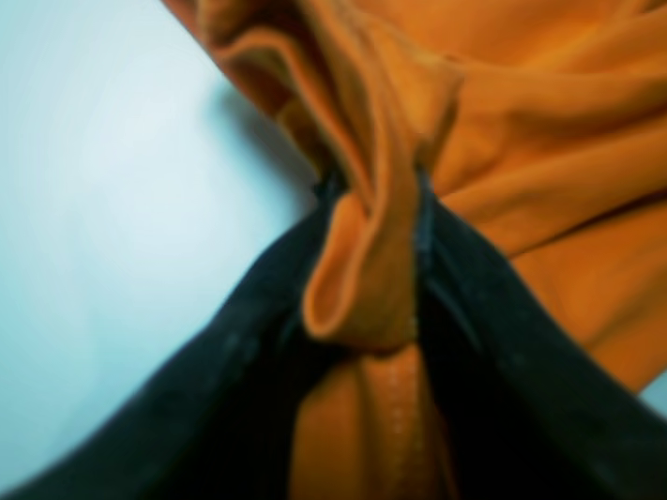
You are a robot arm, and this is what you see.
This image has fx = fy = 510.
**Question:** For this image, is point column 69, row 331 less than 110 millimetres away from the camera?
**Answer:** No.

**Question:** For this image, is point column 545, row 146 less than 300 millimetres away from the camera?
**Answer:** Yes.

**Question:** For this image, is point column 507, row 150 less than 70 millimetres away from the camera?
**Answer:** No.

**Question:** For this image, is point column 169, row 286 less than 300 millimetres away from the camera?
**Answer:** Yes.

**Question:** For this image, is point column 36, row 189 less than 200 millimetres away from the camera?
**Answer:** Yes.

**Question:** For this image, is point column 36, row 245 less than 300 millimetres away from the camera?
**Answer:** Yes.

